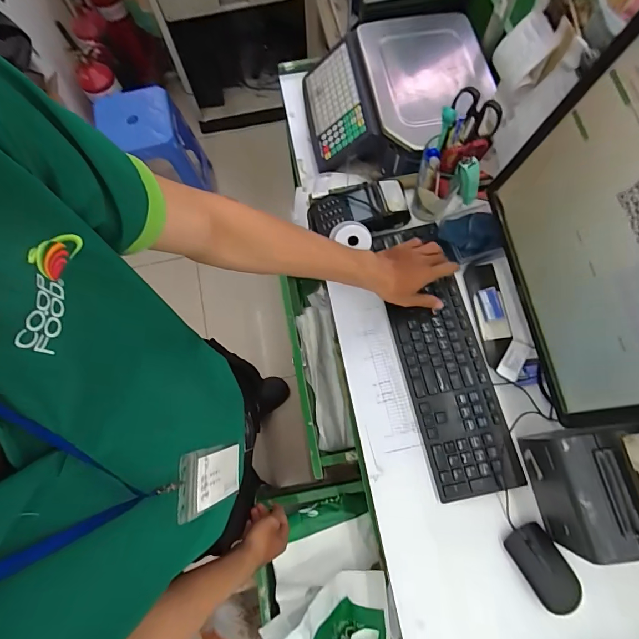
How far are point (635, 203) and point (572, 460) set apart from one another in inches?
11.61

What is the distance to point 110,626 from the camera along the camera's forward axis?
0.890ft

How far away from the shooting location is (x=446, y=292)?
2.032 ft

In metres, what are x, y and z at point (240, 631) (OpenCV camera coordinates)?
(-0.181, 0.713, 0.862)

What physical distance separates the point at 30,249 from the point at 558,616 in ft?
2.332

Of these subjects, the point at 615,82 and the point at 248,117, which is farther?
the point at 248,117

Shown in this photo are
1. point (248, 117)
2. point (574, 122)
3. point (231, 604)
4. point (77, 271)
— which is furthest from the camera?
point (248, 117)

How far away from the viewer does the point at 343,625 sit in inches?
25.52

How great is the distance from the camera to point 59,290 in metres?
0.244

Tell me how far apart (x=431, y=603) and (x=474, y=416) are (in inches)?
10.20

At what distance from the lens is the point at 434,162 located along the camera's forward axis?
55.5 centimetres

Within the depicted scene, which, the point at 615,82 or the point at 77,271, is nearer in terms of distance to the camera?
the point at 77,271

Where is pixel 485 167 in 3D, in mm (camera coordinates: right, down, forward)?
(305, -280, 696)

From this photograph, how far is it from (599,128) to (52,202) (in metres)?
0.526

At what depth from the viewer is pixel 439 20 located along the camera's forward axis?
2.734 ft

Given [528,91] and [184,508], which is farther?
[528,91]

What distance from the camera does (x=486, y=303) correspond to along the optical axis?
61.5 centimetres

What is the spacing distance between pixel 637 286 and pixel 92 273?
49.8 cm

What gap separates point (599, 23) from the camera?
473mm

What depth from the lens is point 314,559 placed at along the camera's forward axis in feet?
2.225

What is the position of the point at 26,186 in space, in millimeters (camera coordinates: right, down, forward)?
(-163, -74, 210)

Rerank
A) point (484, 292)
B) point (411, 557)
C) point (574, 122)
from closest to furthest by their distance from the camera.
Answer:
point (574, 122) < point (411, 557) < point (484, 292)
